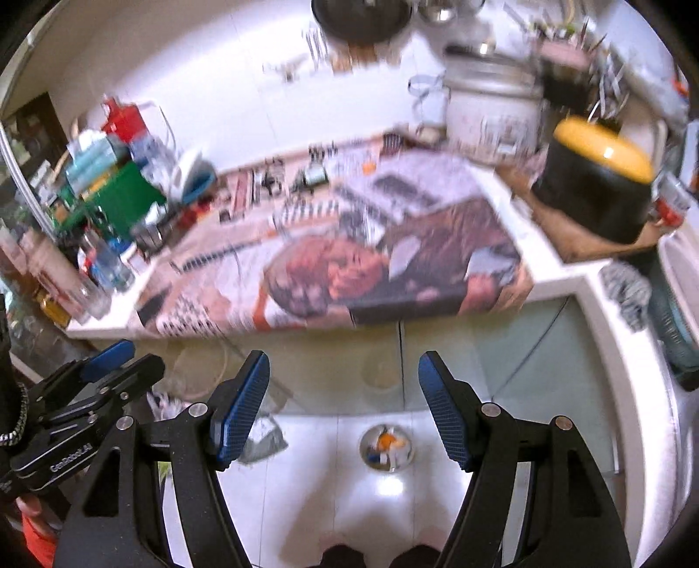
[request] Q: distance between the spot at pixel column 531, row 107 and the spot at pixel column 160, row 181 (centimeters)? A rough figure will do.
[reply] 95 centimeters
[request] What is the depth value of the spot at pixel column 415, row 390 (centimeters)? A rough figure will do.
[reply] Looks like 70 centimeters.
[request] How far does the spot at pixel column 490, row 209 lie from the point of view of this shot (centimeters)? A rough figure will do.
[reply] It's roughly 42 centimeters from the lens.
[request] Depth of the spot at pixel column 171, row 297 from the viewer (centimeters)? A rough figure will do.
[reply] Estimated at 46 centimeters.
[request] what is distance of the spot at pixel column 531, row 107 to the camera
Answer in centimeters. A rough figure will do.
[reply] 35 centimeters, roughly.
[request] What's the range from the camera to the spot at pixel column 286, row 376 (centimeters)? A rough figure will do.
[reply] I'd say 64 centimeters.
[request] Work out how far the spot at pixel column 286, row 376 is from the spot at pixel column 325, row 191. Answer in centimeters. A rough figure will do.
[reply] I'd say 46 centimeters.
